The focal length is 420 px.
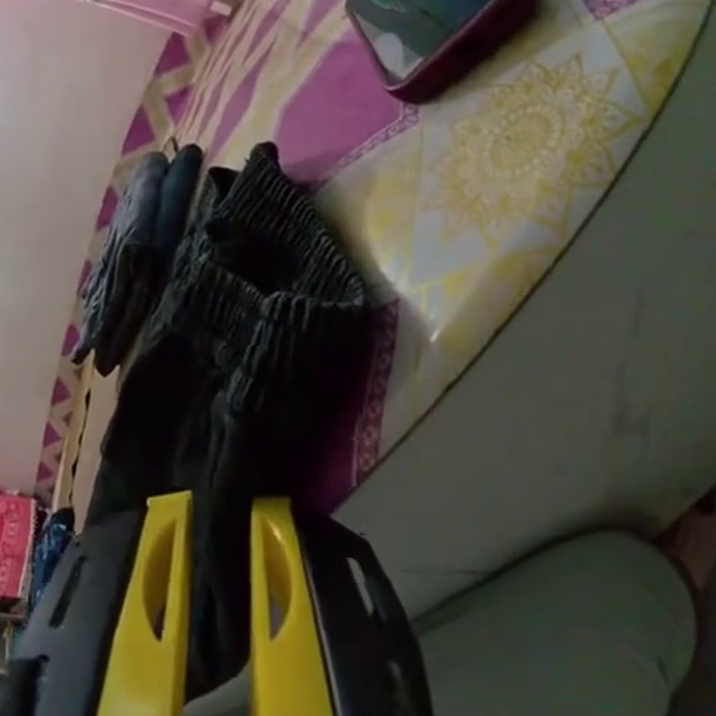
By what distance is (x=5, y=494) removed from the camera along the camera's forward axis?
7.686ft

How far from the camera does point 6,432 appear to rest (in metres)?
2.198

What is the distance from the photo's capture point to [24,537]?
7.218 ft

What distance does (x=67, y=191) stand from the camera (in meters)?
1.776

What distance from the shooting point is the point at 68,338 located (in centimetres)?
208.2

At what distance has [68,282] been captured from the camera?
1.993m

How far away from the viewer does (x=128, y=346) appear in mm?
636

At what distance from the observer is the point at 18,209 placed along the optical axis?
5.537 feet

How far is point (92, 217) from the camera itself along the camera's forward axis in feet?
6.216
